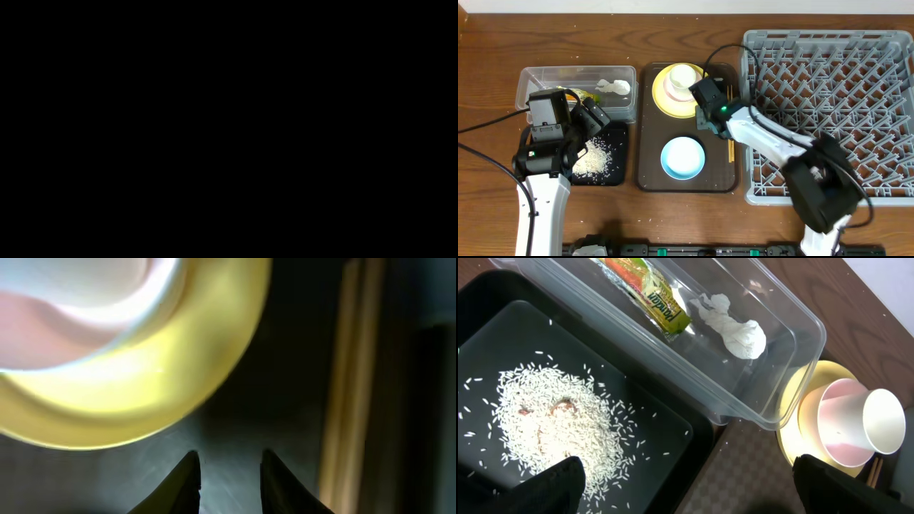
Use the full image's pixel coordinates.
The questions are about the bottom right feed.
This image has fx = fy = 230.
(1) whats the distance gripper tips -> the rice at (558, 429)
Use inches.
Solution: about 7.6 inches
